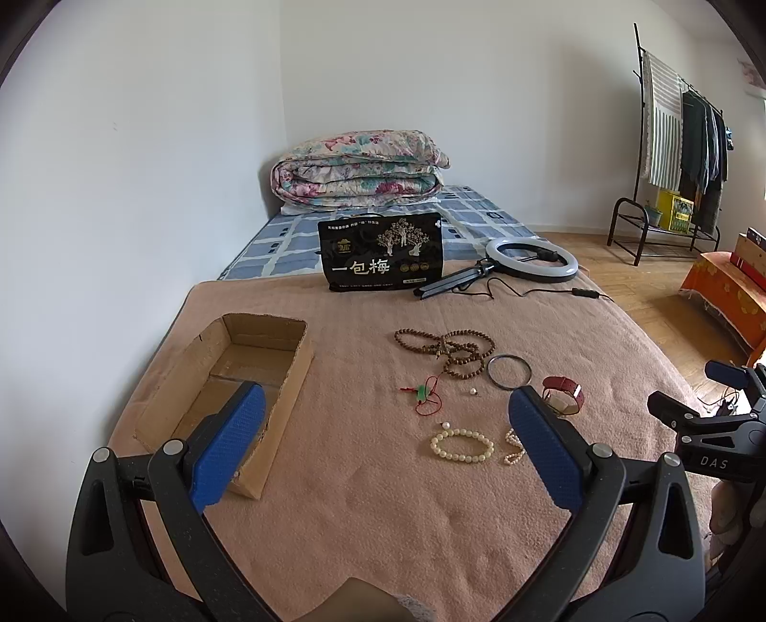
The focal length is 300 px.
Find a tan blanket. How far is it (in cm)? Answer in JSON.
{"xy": [383, 503], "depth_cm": 25.1}
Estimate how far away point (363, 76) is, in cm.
126.0
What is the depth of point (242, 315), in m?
0.434
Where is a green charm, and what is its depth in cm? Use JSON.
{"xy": [423, 395], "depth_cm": 37.1}
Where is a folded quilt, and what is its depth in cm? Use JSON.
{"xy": [359, 168], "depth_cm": 111.8}
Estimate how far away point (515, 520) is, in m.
0.214
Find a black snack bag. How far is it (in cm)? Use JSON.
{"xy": [382, 254], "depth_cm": 56.6}
